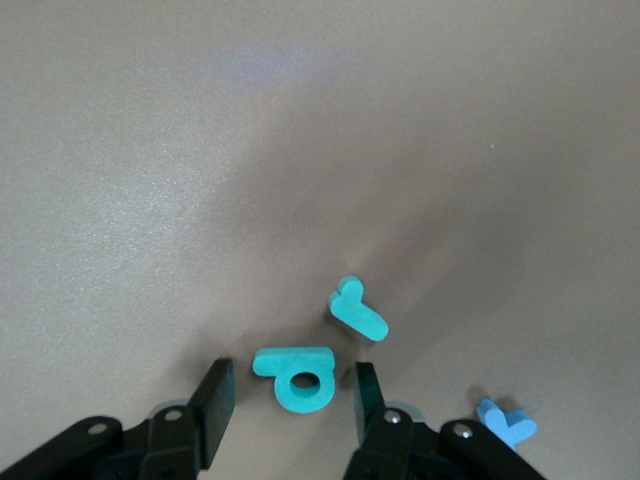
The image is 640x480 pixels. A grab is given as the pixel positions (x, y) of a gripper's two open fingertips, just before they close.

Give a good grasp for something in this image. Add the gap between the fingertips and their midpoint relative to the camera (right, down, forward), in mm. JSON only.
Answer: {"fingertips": [[274, 272], [436, 342]], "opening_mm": 72, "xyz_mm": [14, 27, 154]}

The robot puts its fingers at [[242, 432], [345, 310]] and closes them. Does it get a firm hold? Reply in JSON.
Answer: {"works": false, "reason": "blocked"}

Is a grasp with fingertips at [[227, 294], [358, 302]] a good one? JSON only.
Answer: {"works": false, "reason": "misses"}

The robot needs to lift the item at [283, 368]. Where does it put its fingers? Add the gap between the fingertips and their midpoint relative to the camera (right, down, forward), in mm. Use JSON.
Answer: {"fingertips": [[229, 377], [358, 373]], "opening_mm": 52, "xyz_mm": [-11, 54, 155]}

